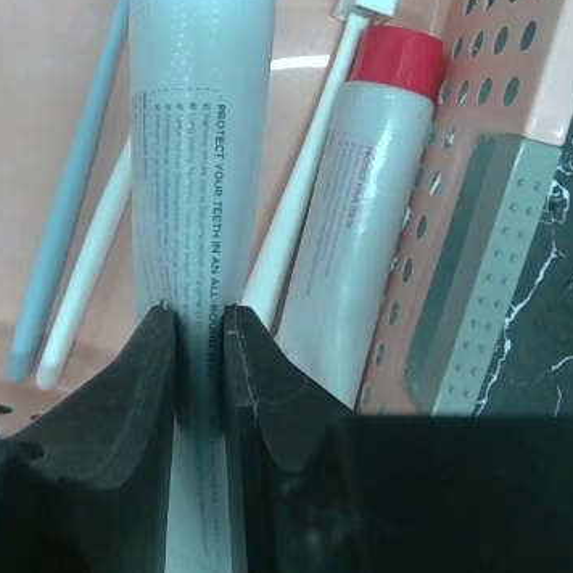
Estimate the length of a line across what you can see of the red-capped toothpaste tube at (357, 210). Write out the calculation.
True size ≈ 3.1 cm
Edges: (311, 198), (403, 223)
Size in pixels = √((403 − 311)² + (223 − 198)²) = 95 px
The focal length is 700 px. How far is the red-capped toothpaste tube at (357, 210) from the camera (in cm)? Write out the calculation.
Distance = focal length × true size ÷ size in pixels = 700 × 3.1 ÷ 95 = 22.8 cm
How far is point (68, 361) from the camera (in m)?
0.270
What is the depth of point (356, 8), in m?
0.228
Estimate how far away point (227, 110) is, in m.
0.134
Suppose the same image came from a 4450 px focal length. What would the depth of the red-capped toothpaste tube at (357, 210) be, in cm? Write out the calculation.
Distance = focal length × true size ÷ size in pixels = 4450 × 3.1 ÷ 95 = 145.2 cm
